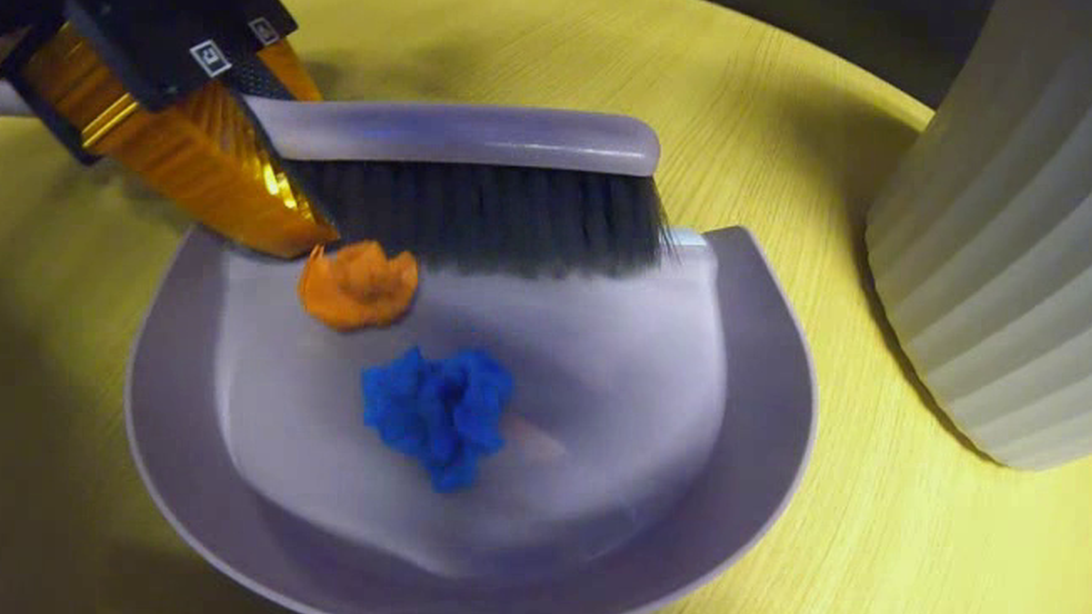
Could you tell me the width of the orange wad located at [359, 286]?
Answer: 4.0 centimeters.
So how far away from us is the blue paper wad located at [440, 411] in this picture?
Answer: 15.7 centimeters.
Tell me how far into the scene the lilac dustpan located at [574, 442] sits, measured from the camera.
Answer: 15.9 centimeters.
Please tell me the depth of the broom located at [473, 171] as seen from the camera.
Answer: 15.6 centimeters.
